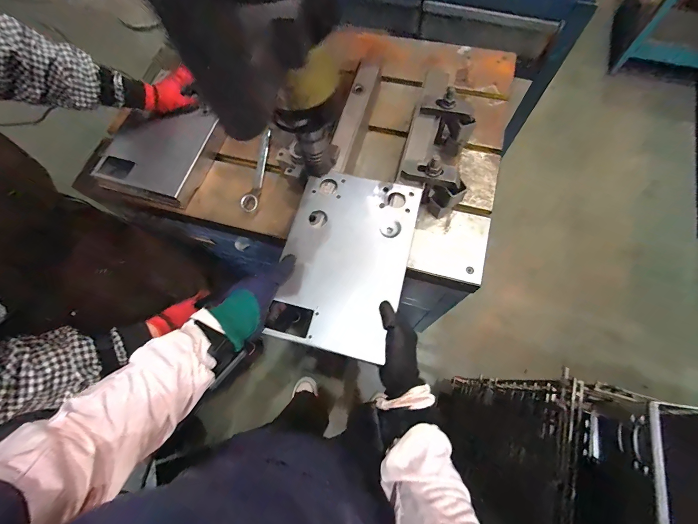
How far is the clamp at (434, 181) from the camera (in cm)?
57.3
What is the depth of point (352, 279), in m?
0.509
